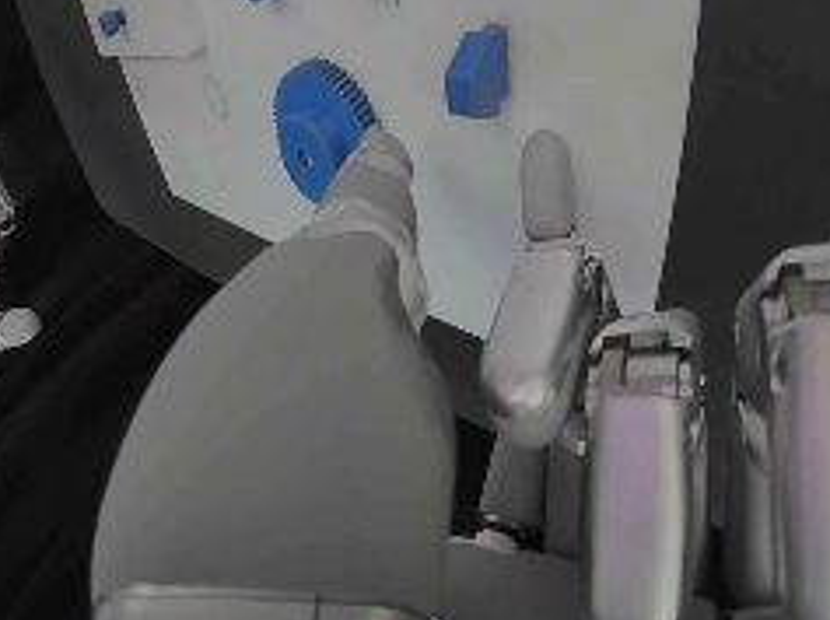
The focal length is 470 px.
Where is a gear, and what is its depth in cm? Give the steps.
Pixel: (330, 117)
Opposite edges: (283, 164), (347, 76)
Apparent size = sqrt((347 - 283)**2 + (164 - 76)**2) = 109 px
Physical size ~ 4.6 cm
Distance = focal length * physical size / apparent size = 470 * 4.6 / 109 = 19.8 cm
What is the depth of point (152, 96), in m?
0.288
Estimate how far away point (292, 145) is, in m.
0.198
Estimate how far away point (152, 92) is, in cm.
28.5
